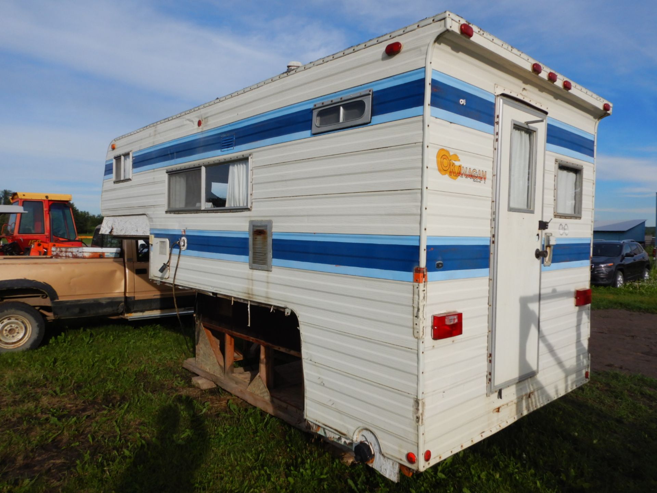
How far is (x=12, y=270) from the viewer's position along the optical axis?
6.57 meters

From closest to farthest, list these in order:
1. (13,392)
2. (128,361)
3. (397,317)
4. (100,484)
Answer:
(397,317)
(100,484)
(13,392)
(128,361)

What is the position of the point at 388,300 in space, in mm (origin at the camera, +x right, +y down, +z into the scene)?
(388, 348, 3031)

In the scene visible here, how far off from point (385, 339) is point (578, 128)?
9.58 feet

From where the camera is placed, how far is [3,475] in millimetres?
3729

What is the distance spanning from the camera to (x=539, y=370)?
3.87 metres

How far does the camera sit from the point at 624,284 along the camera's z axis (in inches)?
549

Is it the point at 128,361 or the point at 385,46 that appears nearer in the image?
the point at 385,46

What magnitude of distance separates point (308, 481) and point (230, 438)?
995mm

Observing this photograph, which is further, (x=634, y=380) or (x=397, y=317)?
(x=634, y=380)

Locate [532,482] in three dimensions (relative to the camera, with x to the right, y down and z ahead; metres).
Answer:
(1.54, 1.78, 3.52)

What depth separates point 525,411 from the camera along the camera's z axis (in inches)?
147

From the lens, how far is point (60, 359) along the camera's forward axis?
6.28 m

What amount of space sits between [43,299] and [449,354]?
6231 millimetres

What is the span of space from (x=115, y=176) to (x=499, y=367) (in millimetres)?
5791

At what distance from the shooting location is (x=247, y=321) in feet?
16.5

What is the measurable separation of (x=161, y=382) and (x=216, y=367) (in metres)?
0.69

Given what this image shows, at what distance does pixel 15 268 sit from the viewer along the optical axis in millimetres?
6582

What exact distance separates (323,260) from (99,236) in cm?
713

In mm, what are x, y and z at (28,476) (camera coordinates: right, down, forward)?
(-2392, 1832, 3729)

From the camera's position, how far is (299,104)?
12.4ft

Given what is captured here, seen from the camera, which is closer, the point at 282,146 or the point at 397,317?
the point at 397,317

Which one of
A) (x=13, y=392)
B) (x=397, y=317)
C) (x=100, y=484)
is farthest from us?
(x=13, y=392)
